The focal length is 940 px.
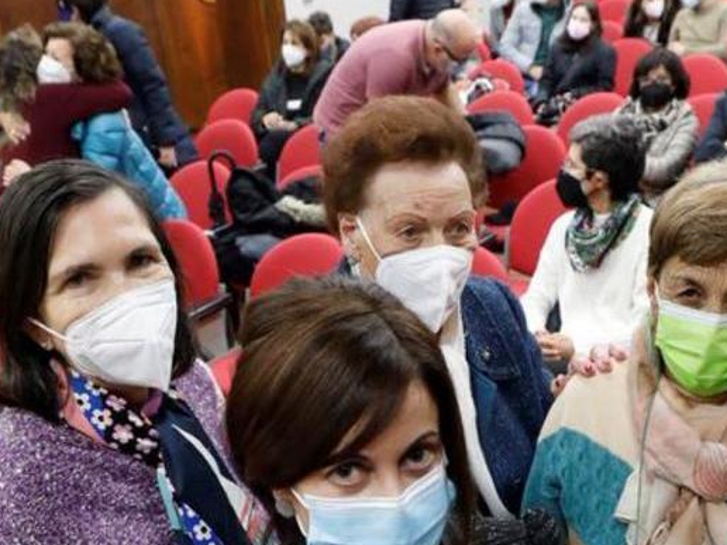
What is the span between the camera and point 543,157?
15.5 ft

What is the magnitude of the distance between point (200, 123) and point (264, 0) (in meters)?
1.39

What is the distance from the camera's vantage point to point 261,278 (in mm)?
3203

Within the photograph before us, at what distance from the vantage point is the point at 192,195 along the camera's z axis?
15.7 ft

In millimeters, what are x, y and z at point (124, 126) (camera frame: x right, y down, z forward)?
(-915, -561, 3770)

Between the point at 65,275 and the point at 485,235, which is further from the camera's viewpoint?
the point at 485,235

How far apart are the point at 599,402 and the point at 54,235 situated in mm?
955

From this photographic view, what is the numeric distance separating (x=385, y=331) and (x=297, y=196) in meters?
2.97

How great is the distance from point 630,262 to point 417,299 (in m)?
0.97

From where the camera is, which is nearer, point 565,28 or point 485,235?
point 485,235

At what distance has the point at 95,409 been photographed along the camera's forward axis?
1.37 metres

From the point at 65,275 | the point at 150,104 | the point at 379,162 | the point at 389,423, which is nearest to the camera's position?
the point at 389,423

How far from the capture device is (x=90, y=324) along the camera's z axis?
136cm

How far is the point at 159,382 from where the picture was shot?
142 cm

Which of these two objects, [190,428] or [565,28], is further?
[565,28]

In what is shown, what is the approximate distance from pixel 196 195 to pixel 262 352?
151 inches

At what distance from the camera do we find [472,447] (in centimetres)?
177

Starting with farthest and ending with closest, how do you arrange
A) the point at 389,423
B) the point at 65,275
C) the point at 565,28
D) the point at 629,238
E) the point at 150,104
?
the point at 565,28 → the point at 150,104 → the point at 629,238 → the point at 65,275 → the point at 389,423

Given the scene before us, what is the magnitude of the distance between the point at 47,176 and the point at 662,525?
1108 mm

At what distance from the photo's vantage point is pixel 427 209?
72.5 inches

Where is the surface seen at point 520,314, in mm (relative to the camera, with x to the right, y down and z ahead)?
(340, 92, 1998)

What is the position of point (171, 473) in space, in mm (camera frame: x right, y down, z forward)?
(-275, 292, 1365)

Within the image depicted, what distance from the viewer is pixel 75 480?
4.23 ft
